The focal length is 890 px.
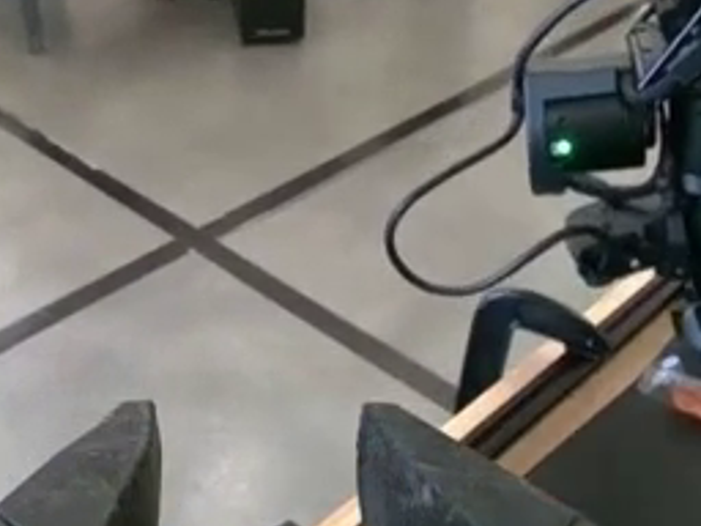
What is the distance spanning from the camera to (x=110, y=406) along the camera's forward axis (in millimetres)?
1819

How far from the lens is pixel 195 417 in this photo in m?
1.816

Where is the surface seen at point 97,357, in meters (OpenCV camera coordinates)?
(-0.578, 0.215, 1.948)

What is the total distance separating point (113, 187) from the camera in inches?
100.69

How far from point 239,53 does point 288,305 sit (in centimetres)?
154.3

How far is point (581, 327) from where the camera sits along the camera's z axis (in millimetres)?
697

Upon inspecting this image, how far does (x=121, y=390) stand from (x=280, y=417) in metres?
0.353

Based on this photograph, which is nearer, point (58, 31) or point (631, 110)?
point (631, 110)

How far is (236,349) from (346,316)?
283 mm

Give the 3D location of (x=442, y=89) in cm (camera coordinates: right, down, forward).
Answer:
(29.1, -59.1, 315.8)

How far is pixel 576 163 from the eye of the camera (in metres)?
0.537

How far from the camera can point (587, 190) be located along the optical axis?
55.8 centimetres

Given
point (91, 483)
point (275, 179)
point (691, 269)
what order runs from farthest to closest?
point (275, 179)
point (691, 269)
point (91, 483)

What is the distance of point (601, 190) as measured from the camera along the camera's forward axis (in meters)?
0.561

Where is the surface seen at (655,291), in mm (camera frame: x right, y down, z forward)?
(240, 24, 772)

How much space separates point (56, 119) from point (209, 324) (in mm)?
1251

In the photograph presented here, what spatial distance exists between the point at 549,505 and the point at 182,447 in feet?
5.686

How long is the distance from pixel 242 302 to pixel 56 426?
1.862 feet

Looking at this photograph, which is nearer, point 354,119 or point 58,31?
point 354,119

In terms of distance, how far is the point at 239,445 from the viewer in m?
1.760

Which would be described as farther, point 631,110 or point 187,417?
point 187,417

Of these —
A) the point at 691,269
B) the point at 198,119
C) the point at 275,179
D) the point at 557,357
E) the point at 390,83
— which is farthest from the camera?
the point at 390,83

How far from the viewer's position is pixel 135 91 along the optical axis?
3086 mm
